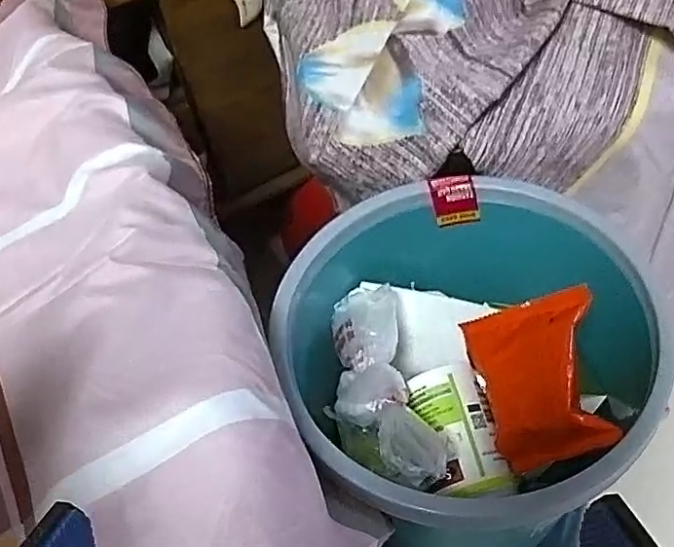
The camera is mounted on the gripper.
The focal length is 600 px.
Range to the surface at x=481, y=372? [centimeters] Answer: Depth: 33.9 centimeters.
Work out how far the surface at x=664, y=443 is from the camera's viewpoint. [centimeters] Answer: Close to 67.6 centimeters.
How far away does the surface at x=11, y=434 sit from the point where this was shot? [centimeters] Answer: Close to 24.9 centimeters.
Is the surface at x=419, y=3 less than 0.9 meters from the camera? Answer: Yes.
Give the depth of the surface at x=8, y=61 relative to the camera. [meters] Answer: Depth: 0.471 meters.
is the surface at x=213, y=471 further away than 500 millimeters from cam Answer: No.
